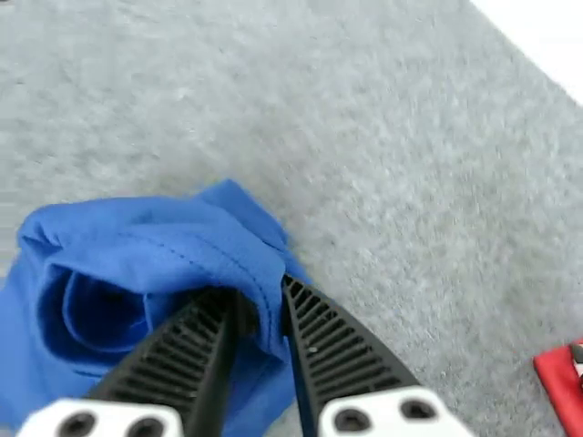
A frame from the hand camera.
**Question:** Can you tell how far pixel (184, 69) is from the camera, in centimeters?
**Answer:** 31.0

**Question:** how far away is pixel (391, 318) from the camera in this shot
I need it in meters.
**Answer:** 0.260

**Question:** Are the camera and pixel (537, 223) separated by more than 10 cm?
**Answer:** Yes

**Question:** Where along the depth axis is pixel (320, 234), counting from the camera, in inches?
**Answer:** 10.9

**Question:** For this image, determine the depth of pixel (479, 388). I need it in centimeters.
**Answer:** 25.1

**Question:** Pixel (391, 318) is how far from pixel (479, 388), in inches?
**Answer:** 2.6

